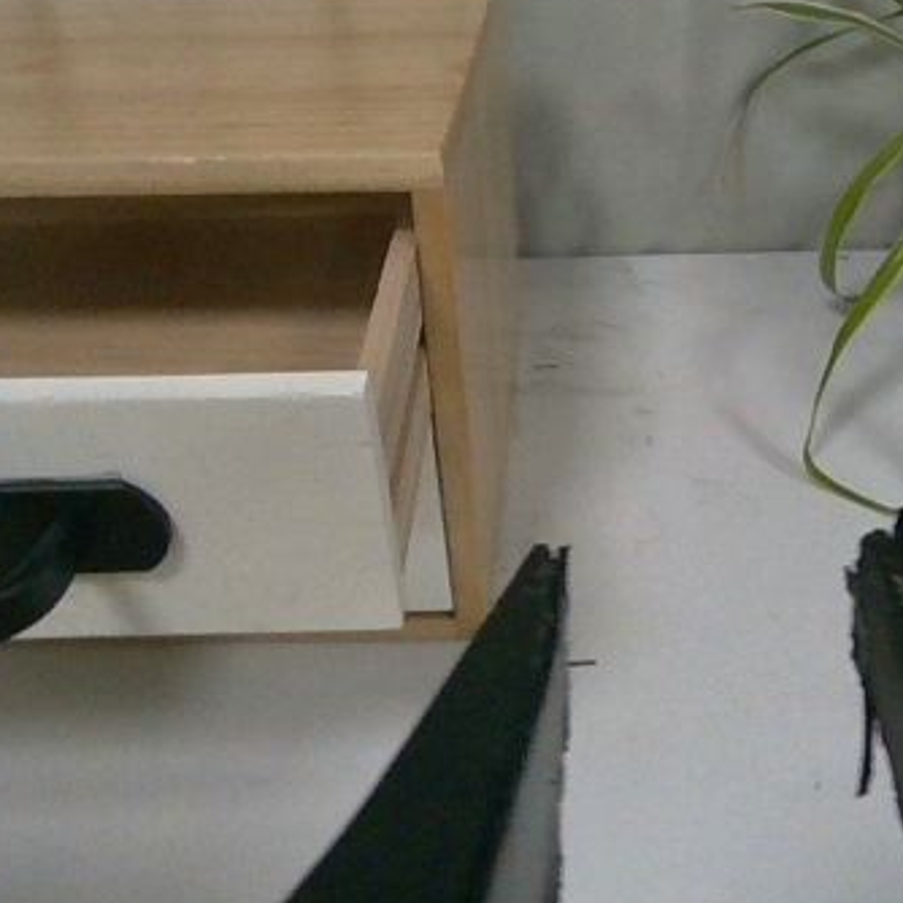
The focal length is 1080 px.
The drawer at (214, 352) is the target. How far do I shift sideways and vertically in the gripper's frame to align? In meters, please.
left: 0.134, down: 0.128
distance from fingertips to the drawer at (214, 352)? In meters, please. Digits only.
0.304
